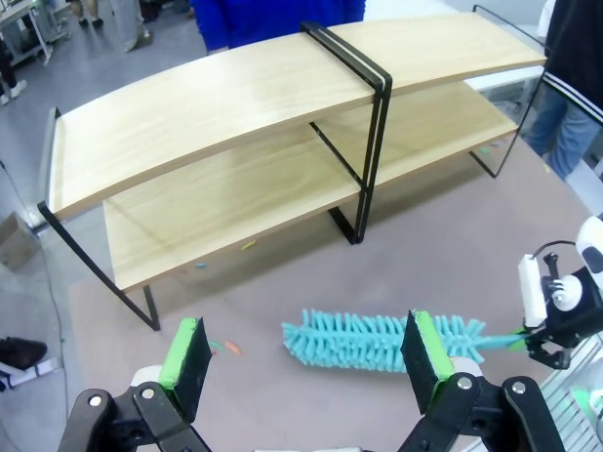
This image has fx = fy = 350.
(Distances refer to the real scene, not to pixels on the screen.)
Question: Work out how far point (94,86) is from point (96,217).
Answer: 1519mm

Question: Work out how far point (518,106) is from point (329,112).
Answer: 1452mm

Question: Work out how far point (490,247) is from point (208,239).
Answer: 554mm

Question: Range to point (208,239)?
Answer: 503mm

Question: Camera-to-point (490,247) range?
Answer: 666mm

Question: Estimate how far from the lens point (518,106) is.
Answer: 1375mm

